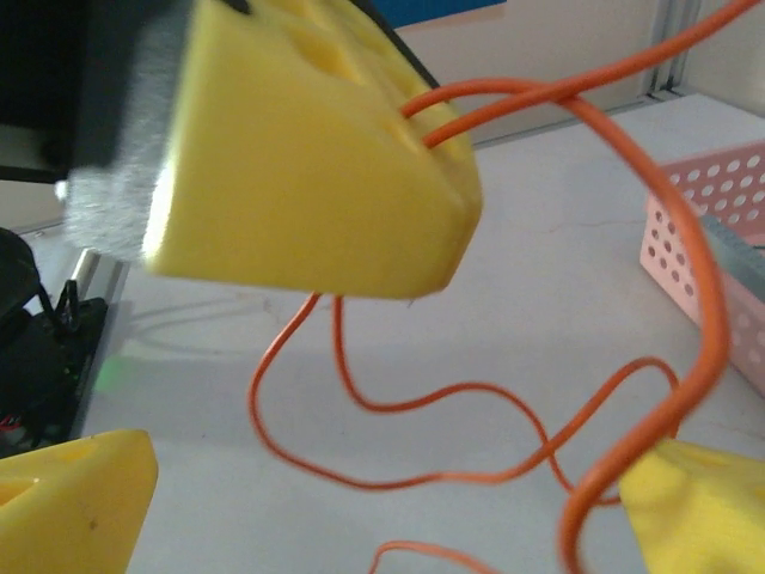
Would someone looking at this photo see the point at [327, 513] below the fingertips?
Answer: yes
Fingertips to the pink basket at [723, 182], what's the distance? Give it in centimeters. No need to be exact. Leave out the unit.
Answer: 36
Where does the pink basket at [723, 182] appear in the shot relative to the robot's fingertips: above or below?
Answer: above
